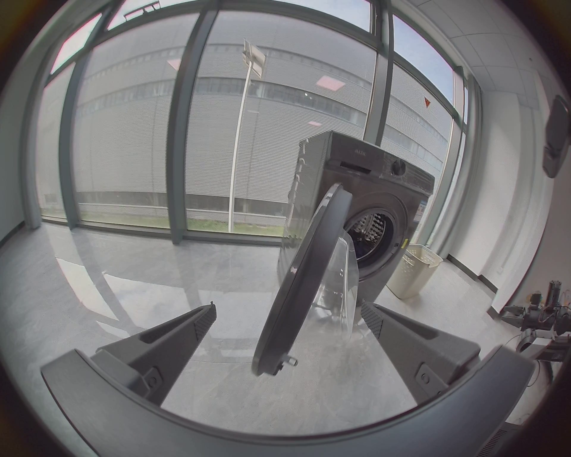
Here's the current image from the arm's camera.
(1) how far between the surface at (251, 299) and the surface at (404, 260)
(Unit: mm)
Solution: ~1047 mm
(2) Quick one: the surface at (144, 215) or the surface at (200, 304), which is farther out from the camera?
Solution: I'd go with the surface at (144, 215).
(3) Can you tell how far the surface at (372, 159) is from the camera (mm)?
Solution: Around 439 mm.
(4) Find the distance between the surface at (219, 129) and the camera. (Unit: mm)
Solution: The depth is 933 mm.
